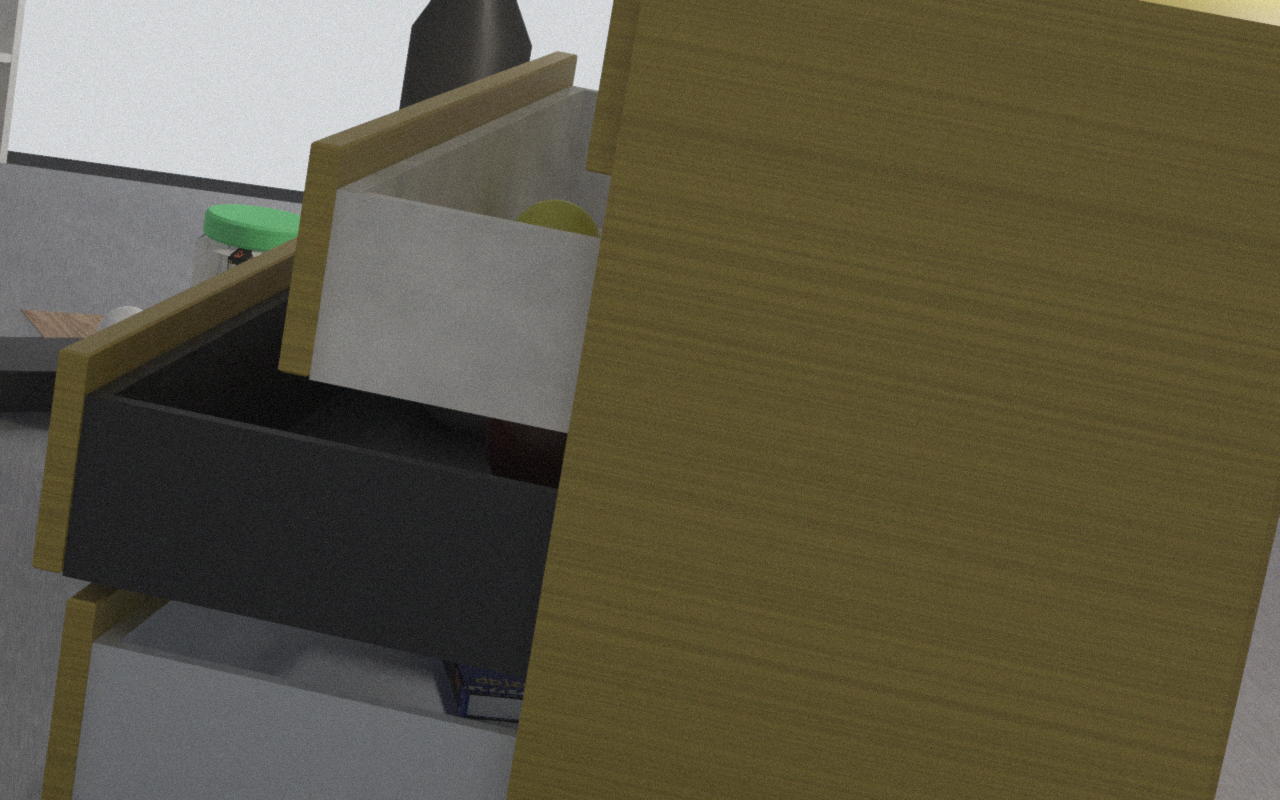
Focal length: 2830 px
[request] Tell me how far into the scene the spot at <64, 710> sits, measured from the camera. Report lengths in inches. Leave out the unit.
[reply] 44.0
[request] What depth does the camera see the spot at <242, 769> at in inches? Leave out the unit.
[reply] 43.8
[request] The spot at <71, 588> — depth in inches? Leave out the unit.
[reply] 55.9
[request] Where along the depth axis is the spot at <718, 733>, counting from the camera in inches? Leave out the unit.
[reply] 41.9
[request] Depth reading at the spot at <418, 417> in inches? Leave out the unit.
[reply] 56.7
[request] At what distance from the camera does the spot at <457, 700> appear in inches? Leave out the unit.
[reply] 52.2
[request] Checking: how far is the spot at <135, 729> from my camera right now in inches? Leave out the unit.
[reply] 43.9
